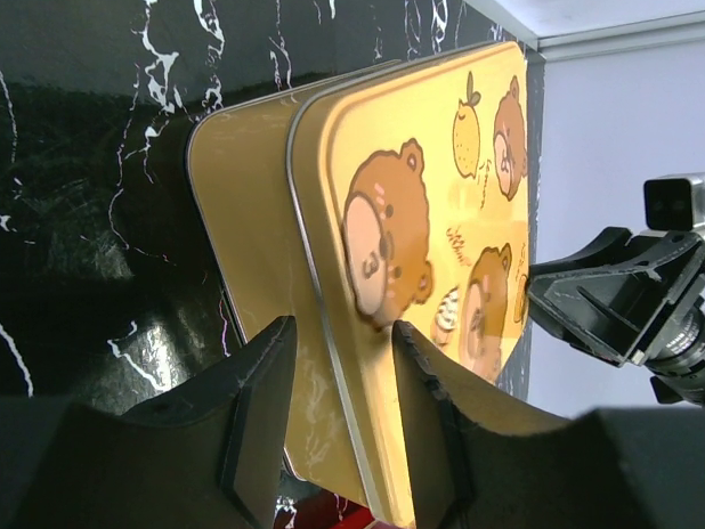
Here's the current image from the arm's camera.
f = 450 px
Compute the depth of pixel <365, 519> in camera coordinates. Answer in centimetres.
around 25.5 centimetres
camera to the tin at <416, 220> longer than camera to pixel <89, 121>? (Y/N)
Y
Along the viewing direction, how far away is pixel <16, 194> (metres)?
around 0.109 metres
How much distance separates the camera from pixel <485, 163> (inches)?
around 8.3 inches
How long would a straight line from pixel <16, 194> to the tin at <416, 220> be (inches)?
around 4.6 inches
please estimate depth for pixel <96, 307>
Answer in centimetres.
around 12.8 centimetres
